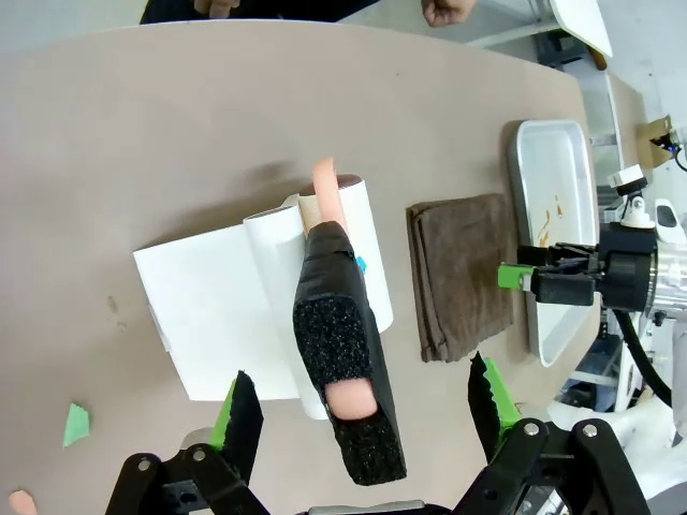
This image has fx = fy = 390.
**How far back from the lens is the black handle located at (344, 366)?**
approximately 11.4 cm

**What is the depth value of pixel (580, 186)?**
approximately 65.7 cm

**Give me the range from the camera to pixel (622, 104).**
approximately 157.1 cm

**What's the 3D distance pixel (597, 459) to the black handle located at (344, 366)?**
approximately 7.7 cm

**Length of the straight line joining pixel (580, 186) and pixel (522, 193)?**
approximately 31.0 cm

